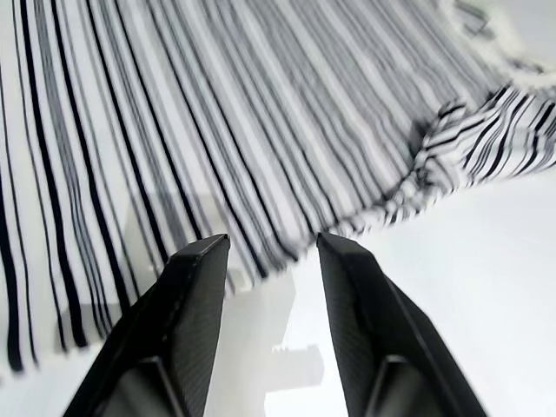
Operator: Determine the distance from the point at (26, 76) to the point at (345, 179). I need it in centimeters.
Robot: 20.9 centimeters
Operator: Need to know how much deeper the point at (459, 116) is than the point at (328, 220). I need it in centimeters.
Robot: 3.3 centimeters
Operator: Give me the depth of the point at (278, 402). I need it in centimeters.
Robot: 12.6 centimeters
Operator: Pick the farther one: the point at (26, 76) or the point at (198, 388).
Robot: the point at (26, 76)
Operator: Which is further off, the point at (345, 179) or the point at (49, 249)?
Robot: the point at (345, 179)
